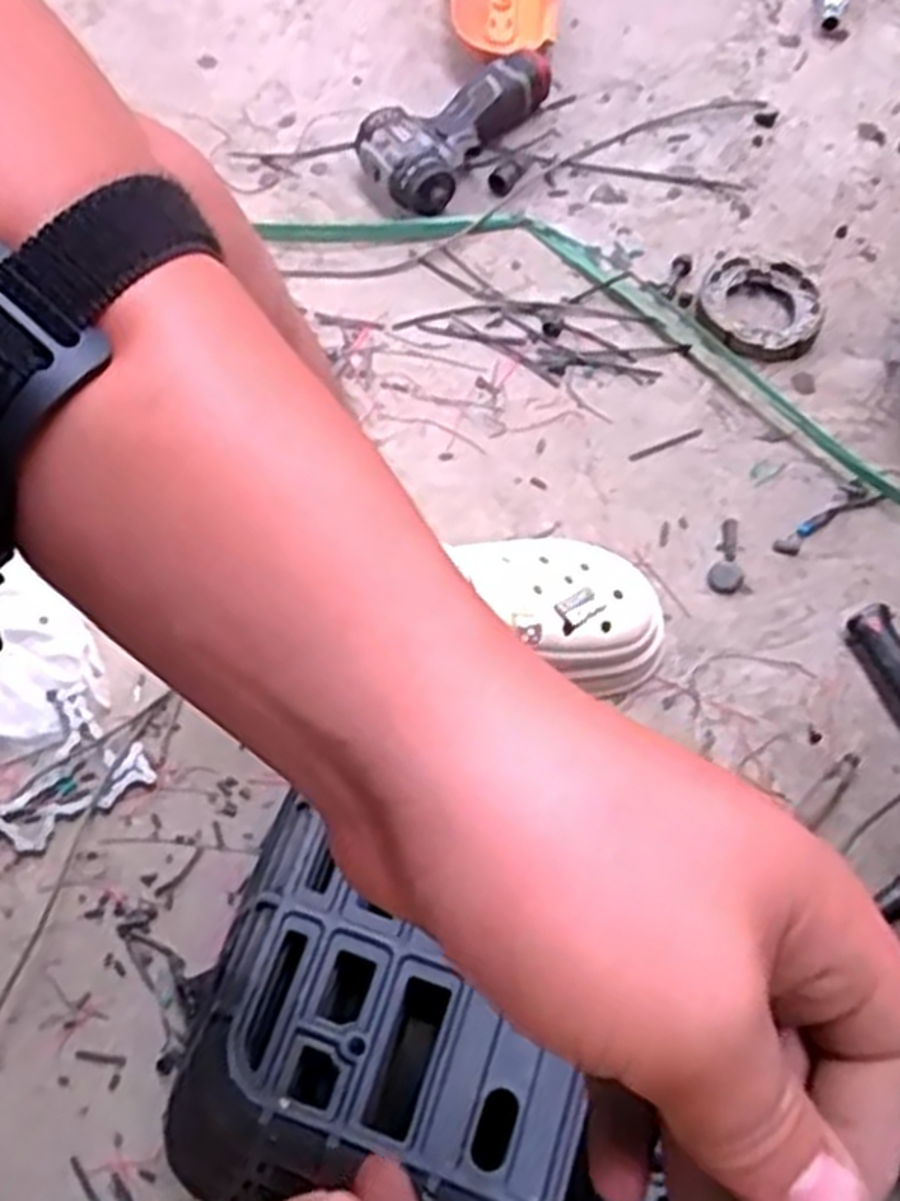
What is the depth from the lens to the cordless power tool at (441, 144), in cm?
104.2
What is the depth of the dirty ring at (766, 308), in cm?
93.8
